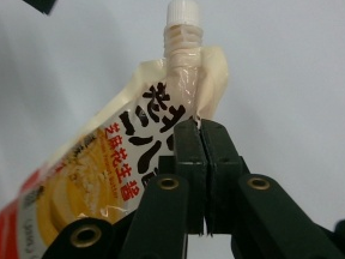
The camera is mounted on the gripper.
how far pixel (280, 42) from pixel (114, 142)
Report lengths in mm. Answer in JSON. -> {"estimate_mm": 230}
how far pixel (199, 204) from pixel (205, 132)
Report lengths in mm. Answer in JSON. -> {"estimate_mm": 29}
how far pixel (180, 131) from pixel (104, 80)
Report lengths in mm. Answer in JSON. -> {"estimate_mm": 147}
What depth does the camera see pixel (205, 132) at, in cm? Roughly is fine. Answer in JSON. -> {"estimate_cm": 10}
